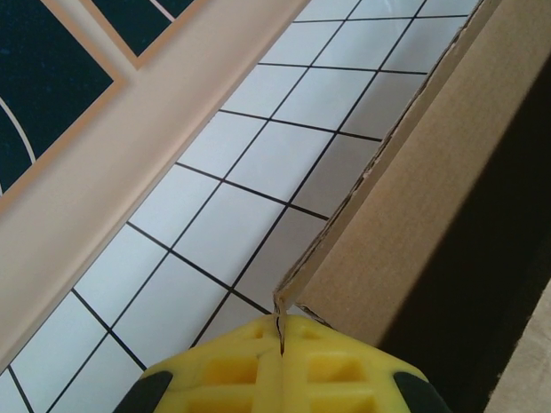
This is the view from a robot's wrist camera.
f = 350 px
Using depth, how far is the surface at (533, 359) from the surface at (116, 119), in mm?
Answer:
463 mm.
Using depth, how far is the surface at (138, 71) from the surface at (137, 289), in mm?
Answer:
271 mm.
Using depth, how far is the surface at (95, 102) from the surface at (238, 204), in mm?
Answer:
216 mm.
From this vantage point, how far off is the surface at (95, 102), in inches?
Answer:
16.4 in.
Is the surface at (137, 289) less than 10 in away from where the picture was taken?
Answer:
No.
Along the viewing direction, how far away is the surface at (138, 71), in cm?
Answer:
44.3 cm.
